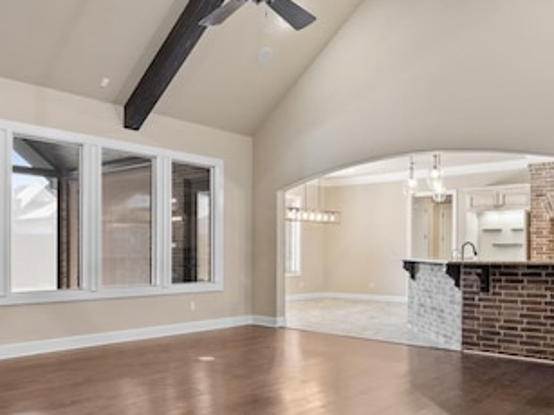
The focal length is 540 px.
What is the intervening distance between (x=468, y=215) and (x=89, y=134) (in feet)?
24.3

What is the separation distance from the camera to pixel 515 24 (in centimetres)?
617

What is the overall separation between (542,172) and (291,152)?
414 cm

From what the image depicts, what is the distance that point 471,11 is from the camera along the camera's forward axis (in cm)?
652

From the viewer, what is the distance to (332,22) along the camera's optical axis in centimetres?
772

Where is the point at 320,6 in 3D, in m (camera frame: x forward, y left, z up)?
(7.29, -0.57, 2.54)

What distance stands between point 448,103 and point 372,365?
325cm

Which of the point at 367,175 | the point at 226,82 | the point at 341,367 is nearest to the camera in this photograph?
the point at 341,367

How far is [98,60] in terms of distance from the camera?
21.5 ft

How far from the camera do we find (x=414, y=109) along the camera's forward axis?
22.7 feet

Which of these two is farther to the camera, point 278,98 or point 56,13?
point 278,98

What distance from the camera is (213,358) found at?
232 inches

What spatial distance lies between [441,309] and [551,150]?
2327 millimetres

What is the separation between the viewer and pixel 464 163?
10.6 m

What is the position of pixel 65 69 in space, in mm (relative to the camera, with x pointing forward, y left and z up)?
(6471, 2411, 1545)

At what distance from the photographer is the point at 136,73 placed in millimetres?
6951

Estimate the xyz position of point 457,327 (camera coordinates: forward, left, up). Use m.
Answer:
(6.39, -2.20, -1.47)

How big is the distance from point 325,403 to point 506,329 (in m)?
2.92

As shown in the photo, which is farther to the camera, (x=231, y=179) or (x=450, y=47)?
(x=231, y=179)

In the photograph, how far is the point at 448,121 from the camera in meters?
6.58

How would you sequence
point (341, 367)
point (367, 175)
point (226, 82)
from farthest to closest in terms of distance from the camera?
point (367, 175) > point (226, 82) > point (341, 367)

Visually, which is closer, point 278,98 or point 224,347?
point 224,347

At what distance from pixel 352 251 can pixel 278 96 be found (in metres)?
5.66
